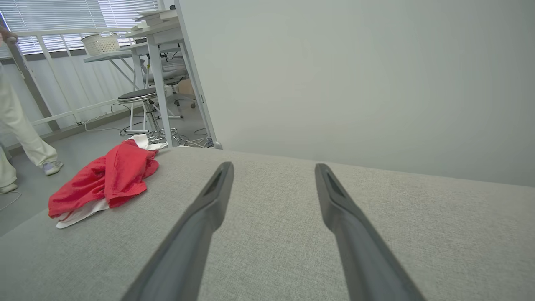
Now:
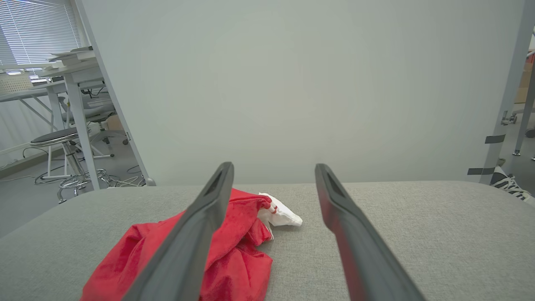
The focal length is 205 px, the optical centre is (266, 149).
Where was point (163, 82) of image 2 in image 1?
[240, 43]
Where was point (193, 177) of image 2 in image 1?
[258, 147]
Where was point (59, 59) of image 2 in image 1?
[144, 19]
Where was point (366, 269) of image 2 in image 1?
on the gripper
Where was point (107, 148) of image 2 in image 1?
[177, 110]
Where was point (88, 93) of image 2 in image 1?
[165, 56]
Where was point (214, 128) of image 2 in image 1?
[288, 97]
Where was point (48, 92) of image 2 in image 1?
[132, 54]
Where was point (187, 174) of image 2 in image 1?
[253, 142]
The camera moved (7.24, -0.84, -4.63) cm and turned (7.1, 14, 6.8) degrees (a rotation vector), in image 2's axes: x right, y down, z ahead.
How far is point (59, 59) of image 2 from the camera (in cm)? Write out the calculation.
In image 1: (144, 19)
Lens distortion: too large to triangulate
Depth ≈ 81.8 cm
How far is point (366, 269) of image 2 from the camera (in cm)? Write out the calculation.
In image 1: it moves with the camera, so can't triangulate
Depth ≈ 5.8 cm
